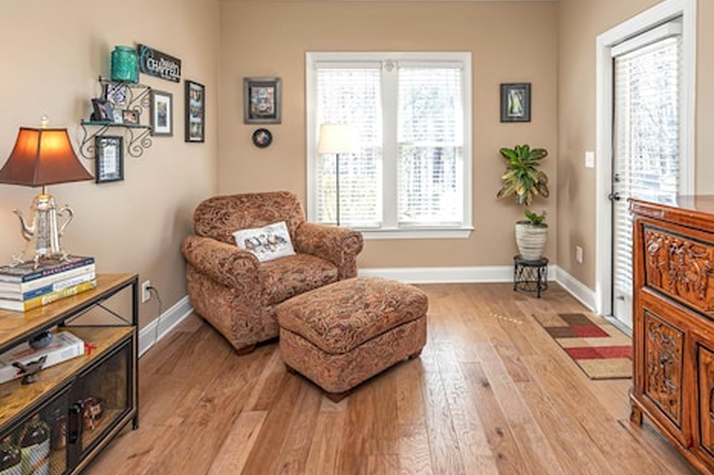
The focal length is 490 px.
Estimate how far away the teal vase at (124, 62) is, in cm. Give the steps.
Opposite edges: (124, 45), (124, 82)
True size: about 20.9 cm
Size in the image = 82 - 45 = 37 px
Depth = focal length * true size / size in the image = 490 * 20.9 / 37 = 276.8 cm
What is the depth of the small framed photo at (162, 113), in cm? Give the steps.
Opposite edges: (161, 91), (161, 136)
True size: about 31.5 cm
Size in the image = 136 - 91 = 45 px
Depth = focal length * true size / size in the image = 490 * 31.5 / 45 = 343.0 cm
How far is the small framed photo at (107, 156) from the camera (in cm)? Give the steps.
Opposite edges: (109, 135), (109, 182)
True size: about 27.3 cm
Size in the image = 182 - 135 = 47 px
Depth = focal length * true size / size in the image = 490 * 27.3 / 47 = 284.6 cm
